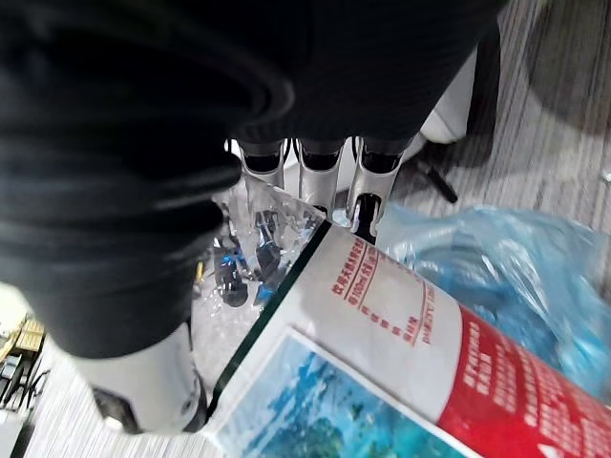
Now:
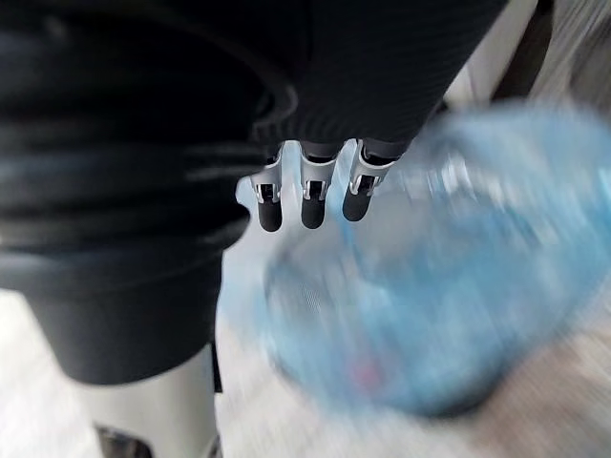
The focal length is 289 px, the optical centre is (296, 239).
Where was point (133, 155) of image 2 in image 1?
on the gripper
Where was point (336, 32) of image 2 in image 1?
on the gripper
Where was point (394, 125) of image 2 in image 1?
on the gripper
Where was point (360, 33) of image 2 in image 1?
on the gripper
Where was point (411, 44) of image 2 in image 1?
on the gripper
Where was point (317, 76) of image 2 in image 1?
on the gripper
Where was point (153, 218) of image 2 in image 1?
on the gripper
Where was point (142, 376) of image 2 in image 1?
on the gripper
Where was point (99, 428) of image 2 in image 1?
on the gripper
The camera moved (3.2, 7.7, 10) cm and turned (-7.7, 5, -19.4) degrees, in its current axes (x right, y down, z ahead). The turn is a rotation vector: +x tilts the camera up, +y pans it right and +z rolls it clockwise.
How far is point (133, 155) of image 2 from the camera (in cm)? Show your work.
Same point in image 1: it moves with the camera, so can't triangulate
Estimated depth ≈ 4.4 cm
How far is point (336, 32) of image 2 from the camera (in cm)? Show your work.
Same point in image 1: it moves with the camera, so can't triangulate
Estimated depth ≈ 5.2 cm
